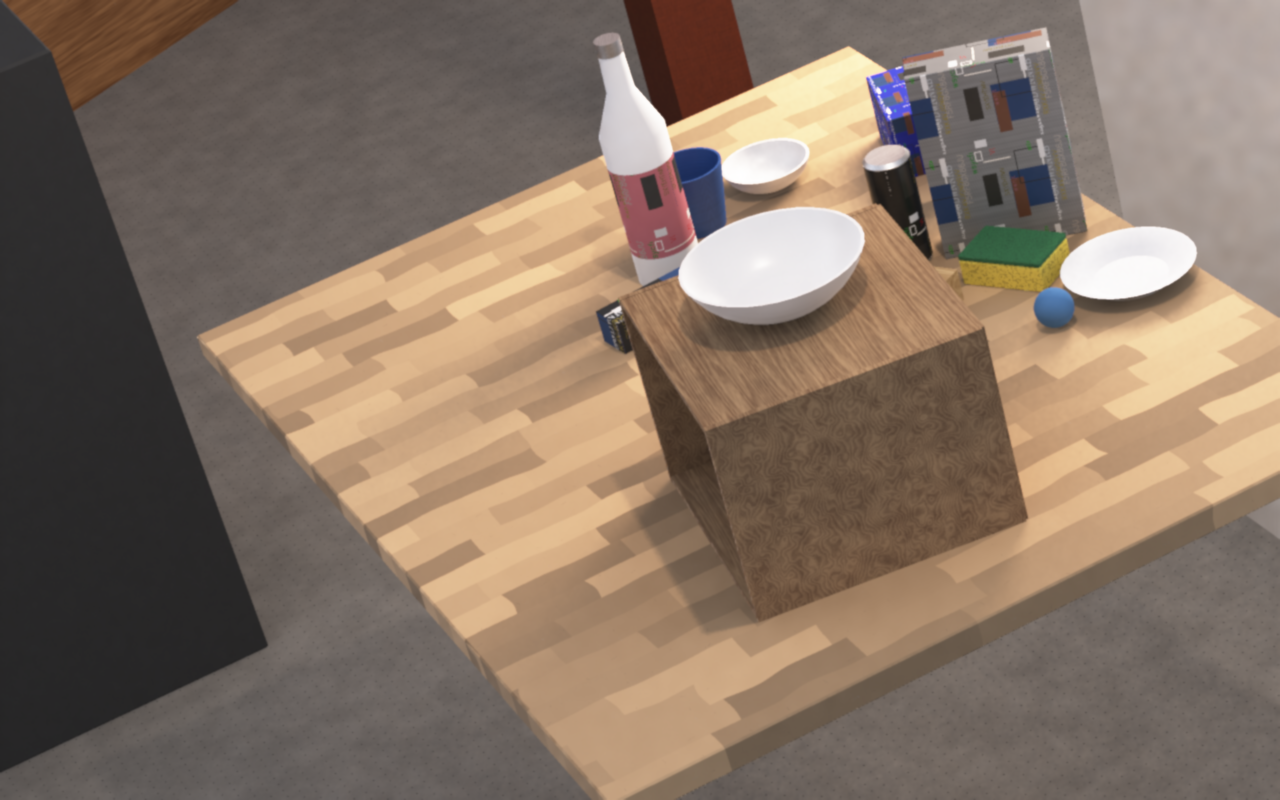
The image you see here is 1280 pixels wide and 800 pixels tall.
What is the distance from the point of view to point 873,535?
11.451 ft

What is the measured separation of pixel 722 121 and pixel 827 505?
3.512 feet

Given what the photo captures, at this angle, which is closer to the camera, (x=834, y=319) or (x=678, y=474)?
(x=834, y=319)

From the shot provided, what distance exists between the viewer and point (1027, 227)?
3983mm

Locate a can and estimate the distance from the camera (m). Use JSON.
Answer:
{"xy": [898, 192], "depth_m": 3.956}

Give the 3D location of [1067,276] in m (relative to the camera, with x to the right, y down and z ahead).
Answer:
(0.457, -0.132, 3.875)

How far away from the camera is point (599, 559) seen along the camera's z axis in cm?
366.3

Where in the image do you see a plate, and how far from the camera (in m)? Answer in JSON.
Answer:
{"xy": [1128, 263], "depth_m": 3.896}

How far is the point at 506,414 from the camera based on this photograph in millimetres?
3956

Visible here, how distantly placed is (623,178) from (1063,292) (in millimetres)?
535

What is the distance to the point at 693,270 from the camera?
3576mm

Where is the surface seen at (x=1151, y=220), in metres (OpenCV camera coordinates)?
(0.669, -0.235, 4.743)

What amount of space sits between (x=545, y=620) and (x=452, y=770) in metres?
1.264

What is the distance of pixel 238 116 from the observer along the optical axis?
22.198 feet

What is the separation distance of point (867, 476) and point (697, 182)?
2.523 feet

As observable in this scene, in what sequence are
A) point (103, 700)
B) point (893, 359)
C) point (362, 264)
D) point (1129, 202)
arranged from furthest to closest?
point (103, 700), point (1129, 202), point (362, 264), point (893, 359)

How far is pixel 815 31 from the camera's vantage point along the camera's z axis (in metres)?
6.467

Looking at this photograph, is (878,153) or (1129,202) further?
(1129,202)

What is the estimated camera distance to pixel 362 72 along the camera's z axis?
6797 mm
